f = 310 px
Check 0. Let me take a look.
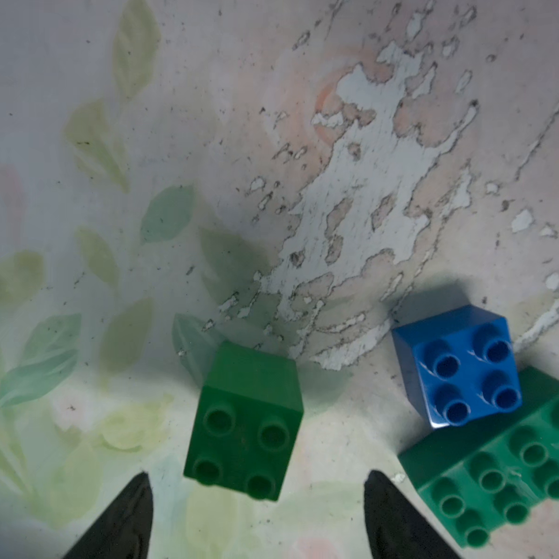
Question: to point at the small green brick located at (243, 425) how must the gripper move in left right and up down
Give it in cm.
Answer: 0.5 centimetres left / 1.2 centimetres up

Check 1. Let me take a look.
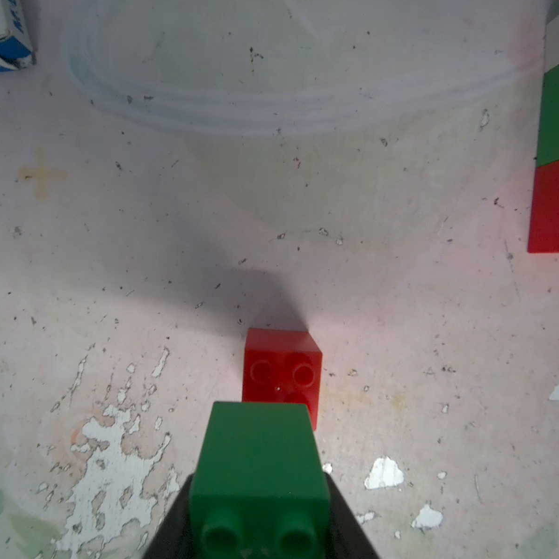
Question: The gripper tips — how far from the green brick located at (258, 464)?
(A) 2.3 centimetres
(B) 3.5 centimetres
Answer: (A) 2.3 centimetres

